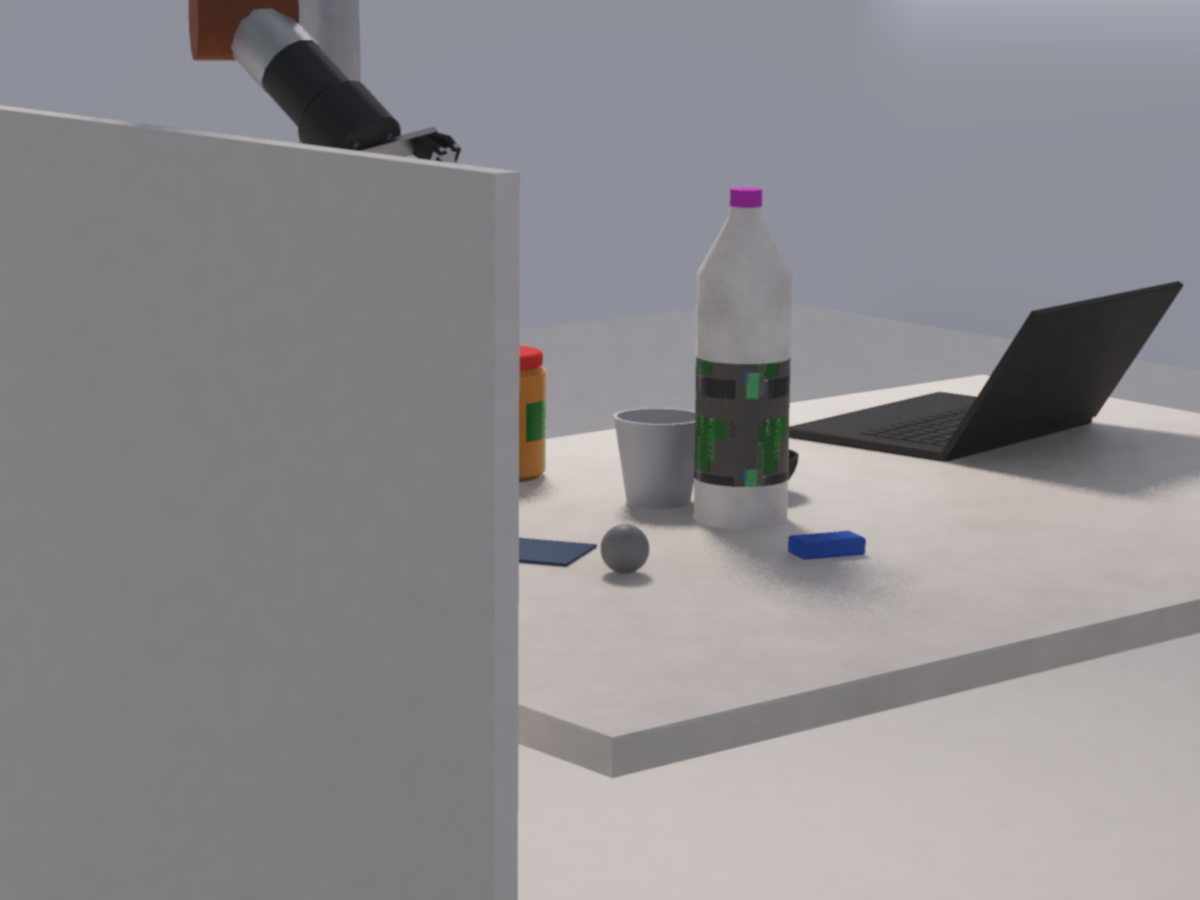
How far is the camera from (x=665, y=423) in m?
2.808

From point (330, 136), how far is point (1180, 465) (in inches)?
44.21

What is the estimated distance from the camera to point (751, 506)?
2.665 m

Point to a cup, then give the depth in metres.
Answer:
(656,456), 2.735 metres

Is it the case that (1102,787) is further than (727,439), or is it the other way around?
(1102,787)

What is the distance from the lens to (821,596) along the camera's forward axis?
241.8 centimetres

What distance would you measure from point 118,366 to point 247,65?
0.876ft

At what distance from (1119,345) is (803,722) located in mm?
1108

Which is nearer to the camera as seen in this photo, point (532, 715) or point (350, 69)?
point (532, 715)

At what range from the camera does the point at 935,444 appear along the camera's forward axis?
9.896ft

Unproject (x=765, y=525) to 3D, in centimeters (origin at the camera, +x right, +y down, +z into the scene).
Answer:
(15.3, 7.0, 267.3)

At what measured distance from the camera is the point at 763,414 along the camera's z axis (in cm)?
265.1

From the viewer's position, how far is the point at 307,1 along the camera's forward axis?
2576 millimetres

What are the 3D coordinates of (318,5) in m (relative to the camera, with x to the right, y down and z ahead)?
(-0.251, -0.397, 2.572)

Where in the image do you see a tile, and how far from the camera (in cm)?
[552, 551], 255.9 cm

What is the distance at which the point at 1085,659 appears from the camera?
2.331m

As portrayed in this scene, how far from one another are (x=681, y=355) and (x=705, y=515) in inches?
207.87

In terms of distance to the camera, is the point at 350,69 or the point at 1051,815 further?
the point at 1051,815

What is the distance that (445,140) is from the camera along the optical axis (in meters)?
2.300
